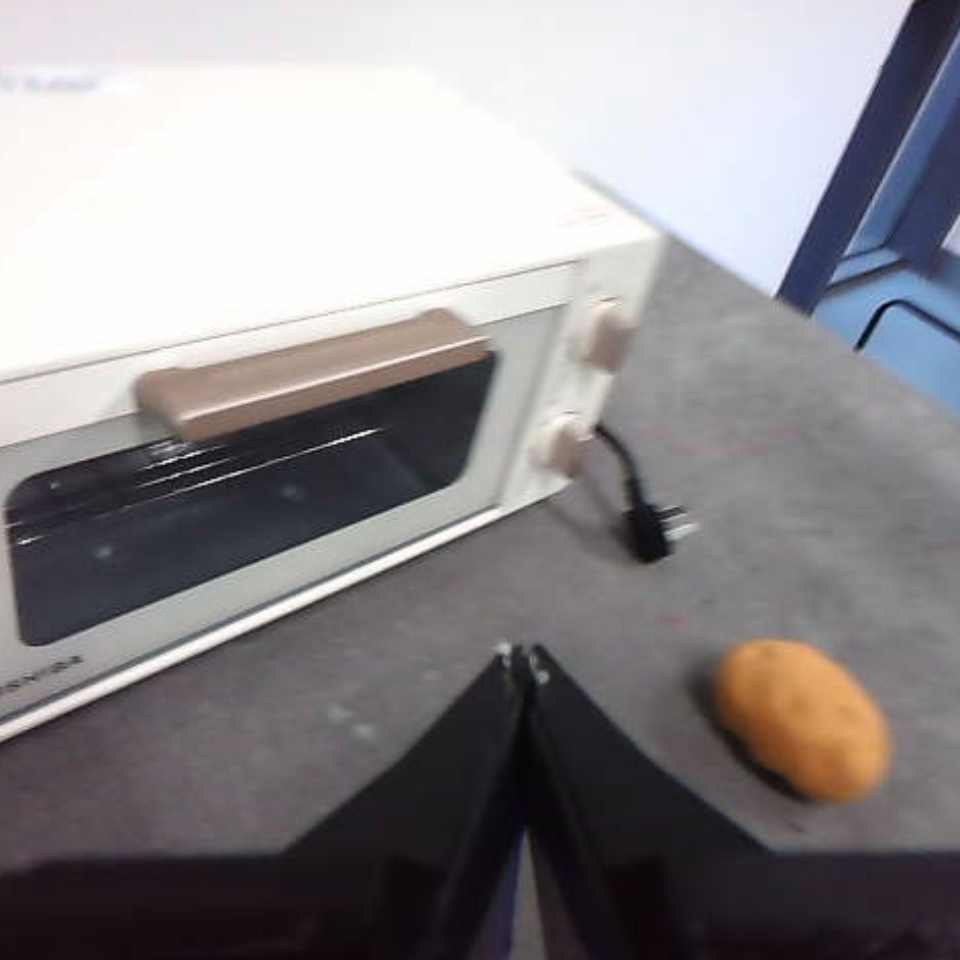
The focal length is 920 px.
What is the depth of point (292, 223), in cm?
37.4
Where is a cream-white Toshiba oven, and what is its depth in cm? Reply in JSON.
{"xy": [225, 357], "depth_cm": 31.7}
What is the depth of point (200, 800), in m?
0.400
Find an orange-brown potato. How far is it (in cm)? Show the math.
Pixel: (797, 714)
Endpoints: (749, 767), (847, 669)
Size in pixels = sqrt((847 - 749)**2 + (767 - 669)**2) = 139 px
Physical size ~ 7.4 cm
Depth = focal length * physical size / size in pixels = 920 * 7.4 / 139 = 49.0 cm
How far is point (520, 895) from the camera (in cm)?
40.5
